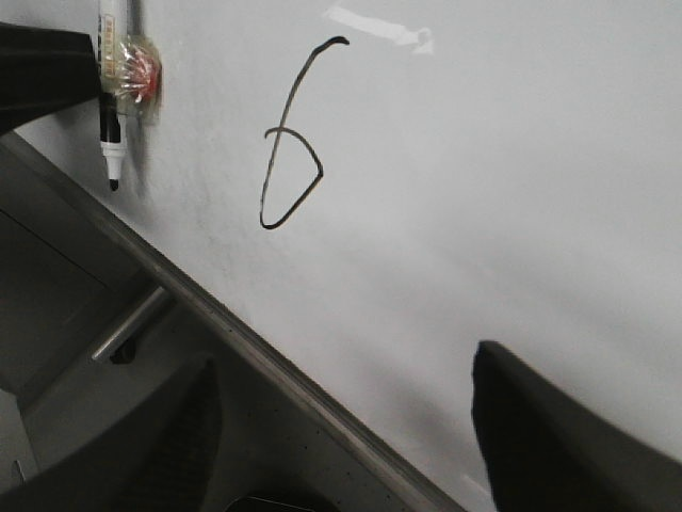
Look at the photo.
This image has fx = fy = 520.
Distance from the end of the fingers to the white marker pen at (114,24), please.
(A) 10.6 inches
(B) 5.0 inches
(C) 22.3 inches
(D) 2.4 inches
A

